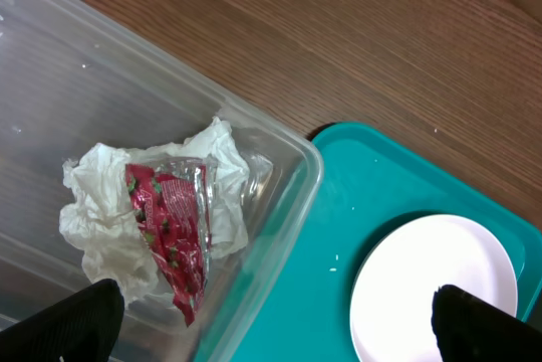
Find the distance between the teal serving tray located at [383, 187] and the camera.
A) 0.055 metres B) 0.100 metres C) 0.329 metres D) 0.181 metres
C
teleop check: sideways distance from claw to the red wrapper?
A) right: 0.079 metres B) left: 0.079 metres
B
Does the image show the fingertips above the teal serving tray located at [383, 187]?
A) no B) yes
A
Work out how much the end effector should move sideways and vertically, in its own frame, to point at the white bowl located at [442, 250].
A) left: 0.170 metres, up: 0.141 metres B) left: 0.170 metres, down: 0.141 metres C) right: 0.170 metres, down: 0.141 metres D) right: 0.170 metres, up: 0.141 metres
C
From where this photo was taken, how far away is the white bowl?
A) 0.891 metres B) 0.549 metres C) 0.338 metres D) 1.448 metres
C
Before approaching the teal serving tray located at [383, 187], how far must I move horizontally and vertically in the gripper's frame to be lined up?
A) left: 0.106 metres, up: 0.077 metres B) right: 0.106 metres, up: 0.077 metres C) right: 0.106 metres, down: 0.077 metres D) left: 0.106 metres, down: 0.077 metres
C
